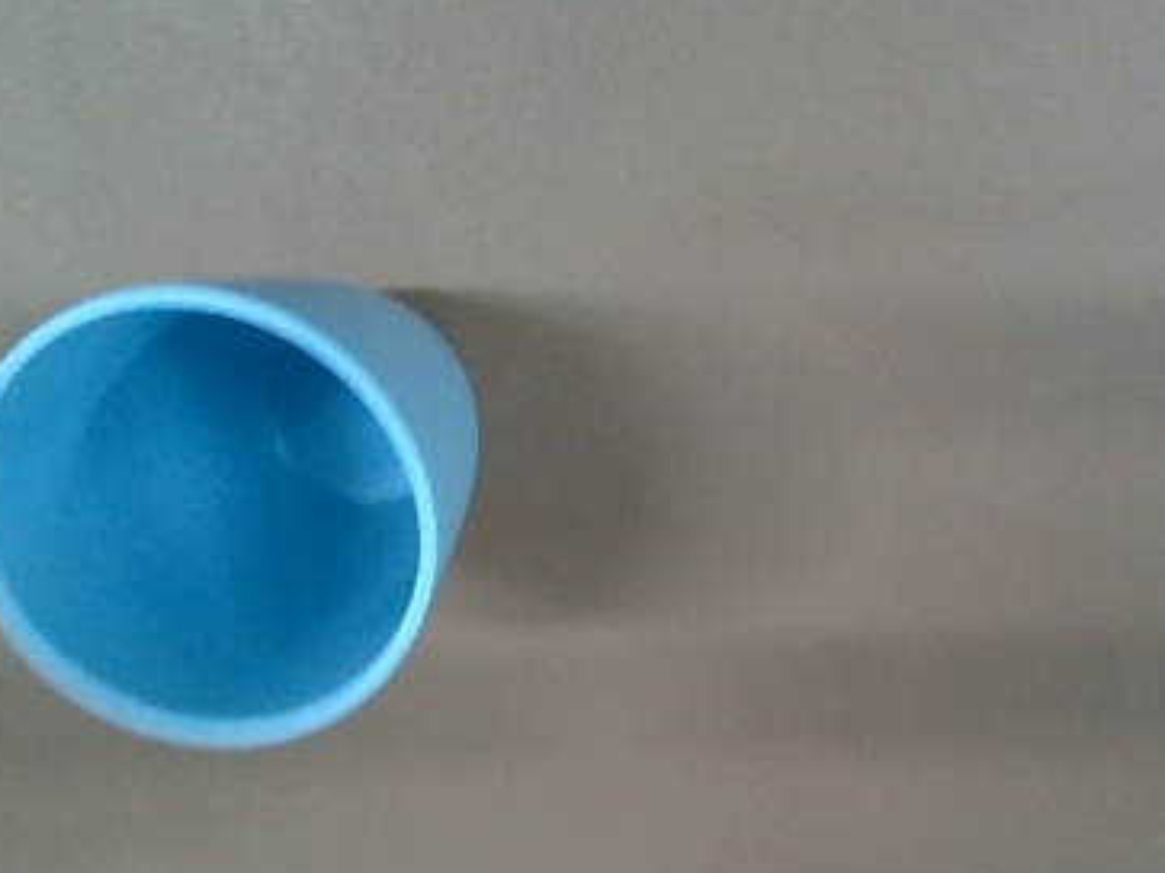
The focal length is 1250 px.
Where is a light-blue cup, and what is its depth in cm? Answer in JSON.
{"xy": [216, 479], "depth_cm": 27.5}
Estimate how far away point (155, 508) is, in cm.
25.3
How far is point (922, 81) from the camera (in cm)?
28.9
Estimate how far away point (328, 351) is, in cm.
20.1
